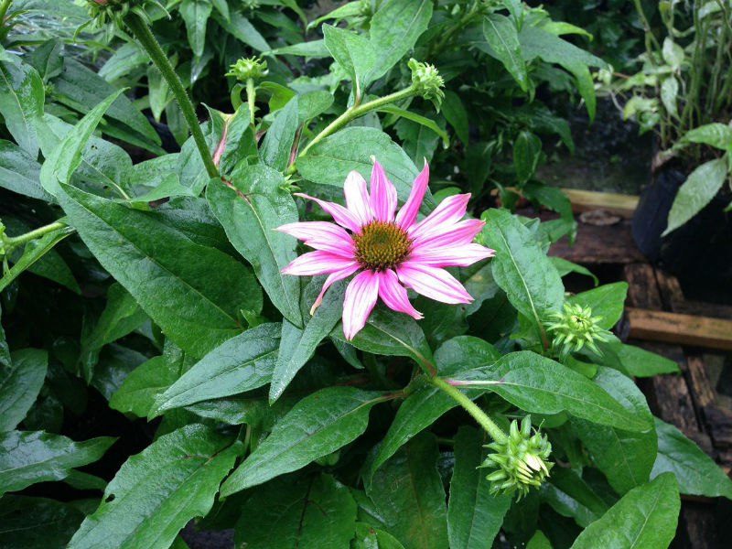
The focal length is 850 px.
The true width of the green flower bud located at (519,460) is 3.1 centimetres.
The width of the flower stem located at (174,85) is 0.4 centimetres.
Based on the photo, the length of the pink petal located at (451,255) is estimated at 3.5 centimetres.
Physically, the pink coneflower is about 8.7 centimetres in length.
